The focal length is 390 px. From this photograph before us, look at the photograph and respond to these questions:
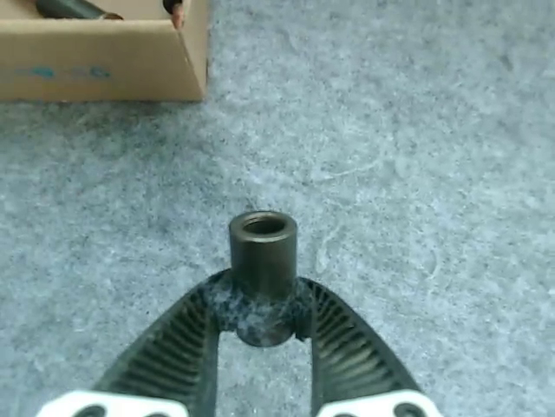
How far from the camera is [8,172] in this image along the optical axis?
179 mm

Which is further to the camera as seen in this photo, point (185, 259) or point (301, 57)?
point (301, 57)

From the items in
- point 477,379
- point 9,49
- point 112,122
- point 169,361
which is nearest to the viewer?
point 169,361

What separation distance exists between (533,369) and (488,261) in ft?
0.156

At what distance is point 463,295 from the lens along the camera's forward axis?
16.9cm

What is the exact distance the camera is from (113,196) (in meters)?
0.177

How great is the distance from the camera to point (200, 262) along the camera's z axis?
6.74 inches

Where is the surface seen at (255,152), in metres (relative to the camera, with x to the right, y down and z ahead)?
(-0.015, -0.026, 0.182)

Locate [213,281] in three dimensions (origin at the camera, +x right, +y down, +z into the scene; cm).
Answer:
(-2.1, 2.0, 10.9)

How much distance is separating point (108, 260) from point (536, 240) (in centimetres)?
18.9

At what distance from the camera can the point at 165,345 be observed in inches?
3.46

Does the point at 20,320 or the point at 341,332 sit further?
the point at 20,320

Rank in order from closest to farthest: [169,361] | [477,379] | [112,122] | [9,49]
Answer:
1. [169,361]
2. [9,49]
3. [477,379]
4. [112,122]

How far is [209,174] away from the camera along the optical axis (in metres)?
0.180

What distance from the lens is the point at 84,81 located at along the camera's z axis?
0.537ft

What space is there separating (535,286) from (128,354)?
166 mm

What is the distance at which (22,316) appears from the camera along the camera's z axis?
166 mm

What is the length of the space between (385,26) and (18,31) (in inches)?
6.22

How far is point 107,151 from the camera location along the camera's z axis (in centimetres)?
18.1

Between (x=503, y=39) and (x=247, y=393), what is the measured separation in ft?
0.674

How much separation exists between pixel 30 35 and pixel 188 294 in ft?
0.353

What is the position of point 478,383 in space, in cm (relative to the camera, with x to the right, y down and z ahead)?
(7.9, 7.2, 16.2)

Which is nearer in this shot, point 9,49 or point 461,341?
point 9,49
